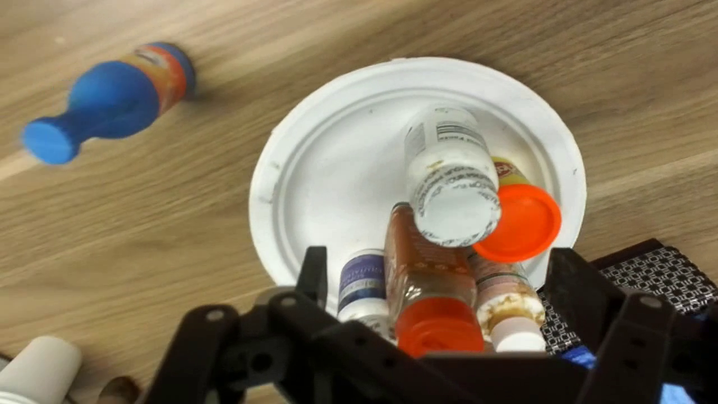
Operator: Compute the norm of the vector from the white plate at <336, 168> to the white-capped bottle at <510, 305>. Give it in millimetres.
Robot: That's roughly 134mm.
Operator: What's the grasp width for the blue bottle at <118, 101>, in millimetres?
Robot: It's about 32mm across.
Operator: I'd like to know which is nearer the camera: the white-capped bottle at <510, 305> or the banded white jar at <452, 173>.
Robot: the banded white jar
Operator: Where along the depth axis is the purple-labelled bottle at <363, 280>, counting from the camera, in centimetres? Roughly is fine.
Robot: Maybe 27cm.
